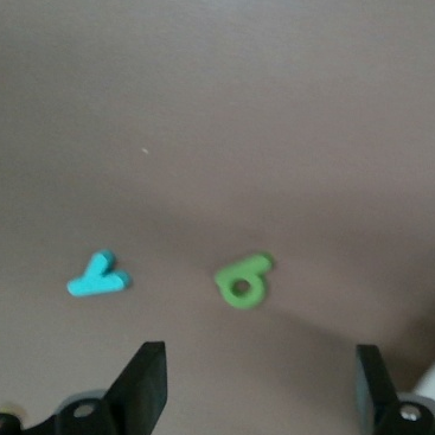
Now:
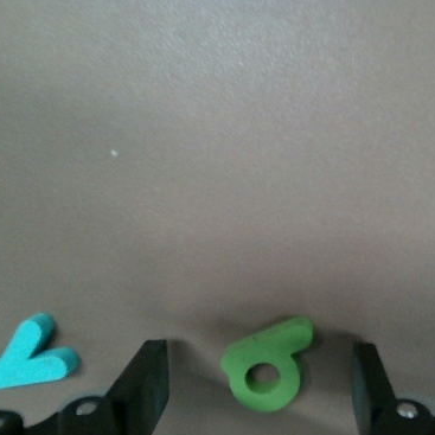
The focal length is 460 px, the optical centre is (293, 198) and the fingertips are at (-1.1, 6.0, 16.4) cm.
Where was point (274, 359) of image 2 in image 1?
[248, 277]
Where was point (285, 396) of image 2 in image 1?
[255, 299]
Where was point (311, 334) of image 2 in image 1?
[271, 264]
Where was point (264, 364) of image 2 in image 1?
[242, 280]
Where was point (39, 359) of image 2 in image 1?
[107, 277]
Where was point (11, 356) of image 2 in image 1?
[89, 275]
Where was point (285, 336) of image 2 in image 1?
[254, 264]
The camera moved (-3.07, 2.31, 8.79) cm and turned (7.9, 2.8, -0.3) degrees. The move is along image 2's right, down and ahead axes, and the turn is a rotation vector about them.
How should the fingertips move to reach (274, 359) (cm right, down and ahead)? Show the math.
Match in image 1: (248, 277)
Lens distortion: small
Corrected for the turn = (248, 277) rotated by (-7.9, -2.8, 0.3) degrees = (223, 345)
Shift in x = 223 − 274 = -51 px
Pixels from centre = 223 − 293 = -70 px
Depth = (focal length × move right − pixels from centre × move ahead) / shift = (460 × (-3.07) − (-70) × 8.79) / (-51) = (-1412.2 − (-615.3)) / (-51) = -796.9 / (-51) = 15.6 cm
Right of the camera = (x − centre x) × depth / focal length = (274 − 293) × 15.6 / 460 = -0.6 cm
Down from the camera = (y − centre y) × depth / focal length = (359 − 198) × 15.6 / 460 = 5.5 cm
From the fingertips = (right, down, depth) − fingertips = (-0.6, 5.5, 15.6) − (-1.1, 6.0, 16.4) = (0.5, -0.5, -0.8) cm
Between the fingers? yes
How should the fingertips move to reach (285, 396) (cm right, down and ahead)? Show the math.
Match in image 1: (255, 299)
Lens distortion: small
Corrected for the turn = (255, 299) rotated by (-7.9, -2.8, 0.3) degrees = (229, 369)
Shift in x = 229 − 285 = -56 px
Pixels from centre = 229 − 293 = -64 px
Depth = (focal length × move right − pixels from centre × move ahead) / shift = (460 × (-3.07) − (-64) × 8.79) / (-56) = (-1412.2 − (-562.56)) / (-56) = -849.64 / (-56) = 15.2 cm
Right of the camera = (x − centre x) × depth / focal length = (285 − 293) × 15.2 / 460 = -0.3 cm
Down from the camera = (y − centre y) × depth / focal length = (396 − 198) × 15.2 / 460 = 6.5 cm
From the fingertips = (right, down, depth) − fingertips = (-0.3, 6.5, 15.2) − (-1.1, 6.0, 16.4) = (0.8, 0.5, -1.2) cm
Between the fingers? yes
